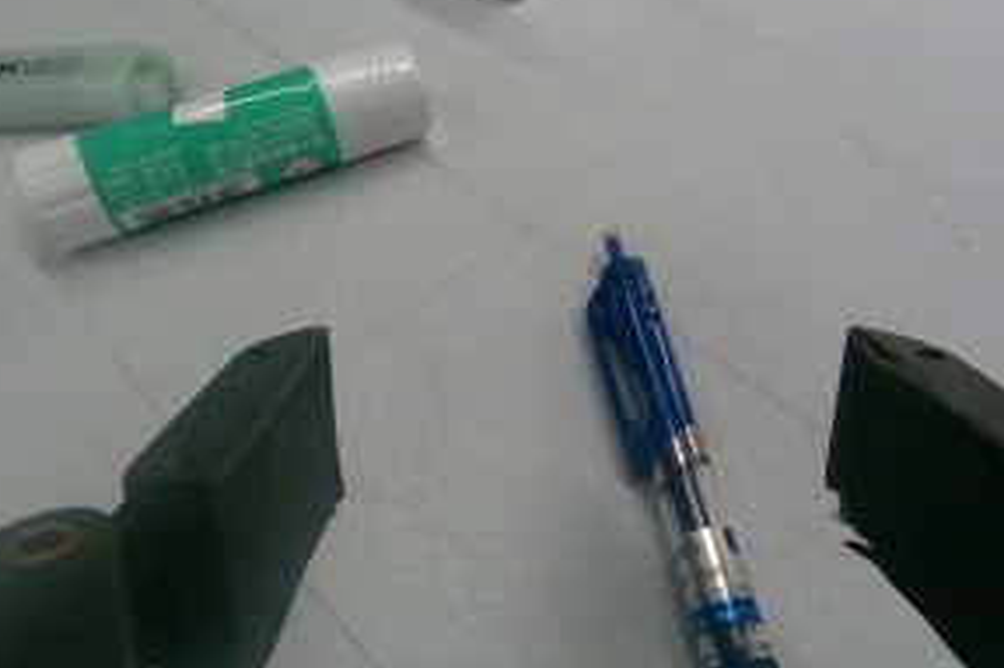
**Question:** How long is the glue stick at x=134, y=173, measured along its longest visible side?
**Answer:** 9.2 cm.

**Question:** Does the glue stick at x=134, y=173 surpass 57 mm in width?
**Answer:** No.

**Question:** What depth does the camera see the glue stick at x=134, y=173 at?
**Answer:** 17.3 cm.

